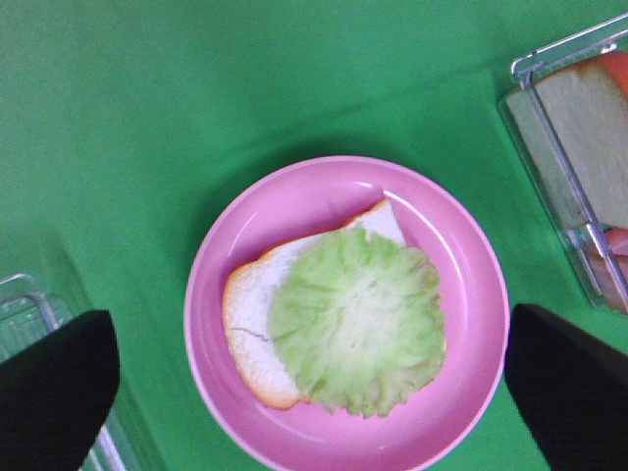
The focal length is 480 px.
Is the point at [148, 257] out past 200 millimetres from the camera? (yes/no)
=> Yes
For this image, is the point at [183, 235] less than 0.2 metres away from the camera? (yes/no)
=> No
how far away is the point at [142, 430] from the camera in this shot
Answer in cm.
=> Around 31.4 centimetres
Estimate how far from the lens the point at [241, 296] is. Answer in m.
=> Around 0.307 metres
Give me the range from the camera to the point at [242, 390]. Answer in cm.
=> Around 30.7 centimetres
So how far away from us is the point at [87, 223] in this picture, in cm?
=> Around 31.8 centimetres
